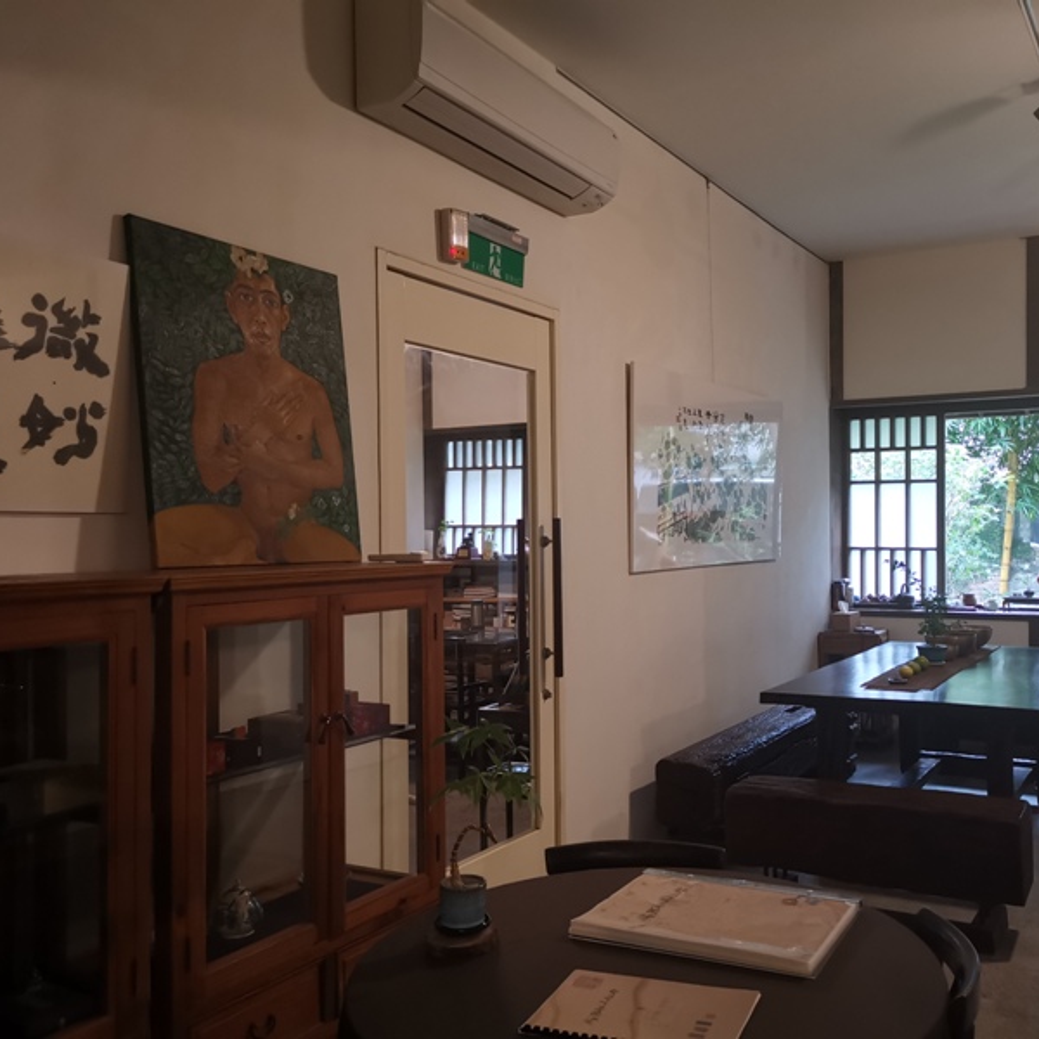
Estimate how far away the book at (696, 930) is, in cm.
151.3
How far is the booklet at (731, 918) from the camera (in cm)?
151.3
